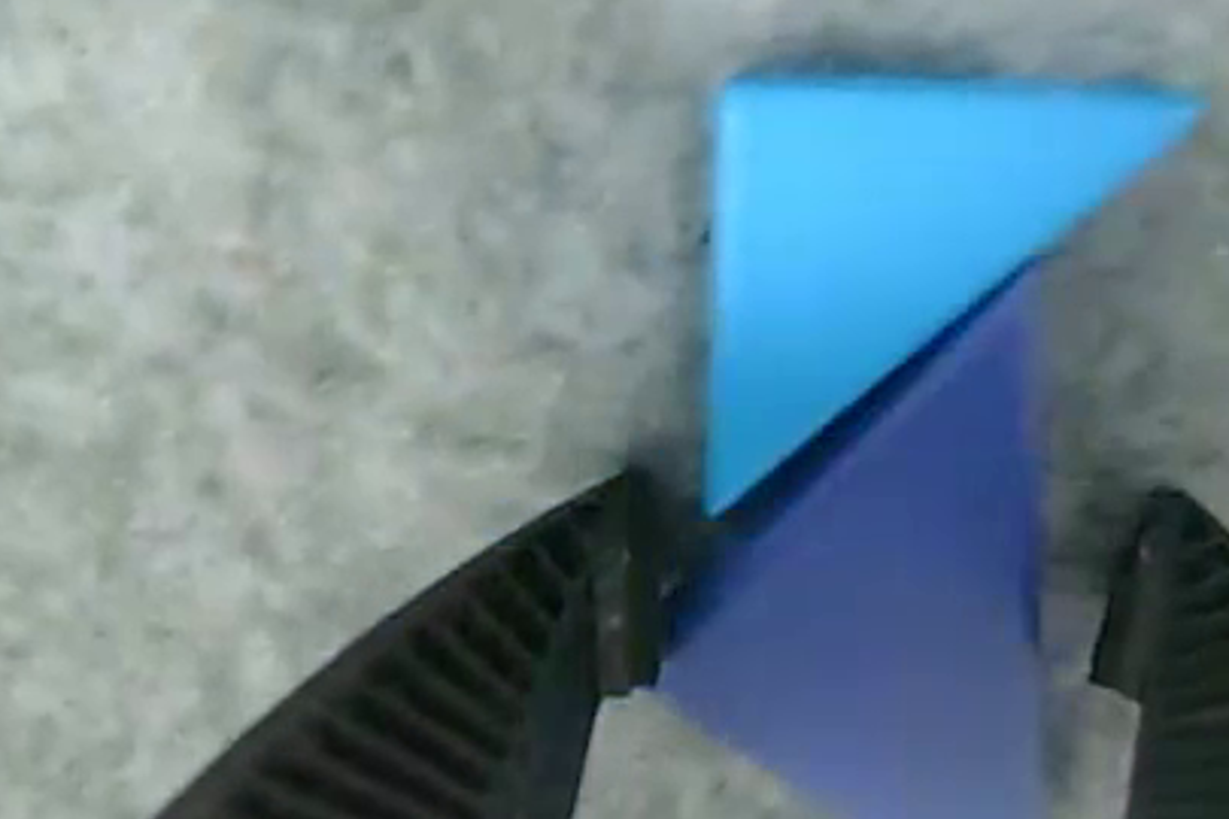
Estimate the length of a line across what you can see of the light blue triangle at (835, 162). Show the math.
Physical span ≈ 2.3 cm
Endpoints: (766, 77), (957, 312)
Span in pixels = √((957 − 766)² + (312 − 77)²) = 303 px
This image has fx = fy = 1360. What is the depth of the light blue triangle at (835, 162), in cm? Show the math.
Depth = focal length × physical span / span in pixels = 1360 × 2.3 / 303 = 10.3 cm
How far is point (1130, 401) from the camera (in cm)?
11.6
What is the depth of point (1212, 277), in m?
0.11
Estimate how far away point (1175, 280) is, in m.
0.11
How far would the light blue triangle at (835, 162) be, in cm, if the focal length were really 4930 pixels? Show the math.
Depth = focal length × physical span / span in pixels = 4930 × 2.3 / 303 = 37.4 cm
